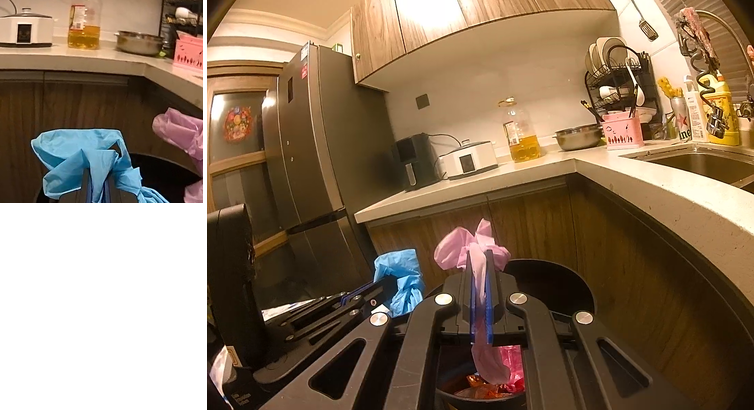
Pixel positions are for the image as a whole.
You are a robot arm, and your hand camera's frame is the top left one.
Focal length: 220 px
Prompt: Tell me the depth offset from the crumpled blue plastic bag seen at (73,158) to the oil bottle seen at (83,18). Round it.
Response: Roughly 86cm

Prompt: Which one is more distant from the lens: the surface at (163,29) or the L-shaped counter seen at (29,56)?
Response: The surface at (163,29)

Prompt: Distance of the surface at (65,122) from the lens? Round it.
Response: Roughly 76cm

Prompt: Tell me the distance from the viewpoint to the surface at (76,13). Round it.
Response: Roughly 97cm

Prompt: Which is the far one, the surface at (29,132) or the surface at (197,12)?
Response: The surface at (197,12)

